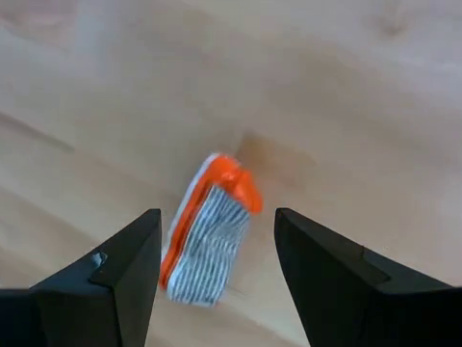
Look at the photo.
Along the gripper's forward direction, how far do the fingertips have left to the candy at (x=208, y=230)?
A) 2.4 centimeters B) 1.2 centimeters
A) 2.4 centimeters
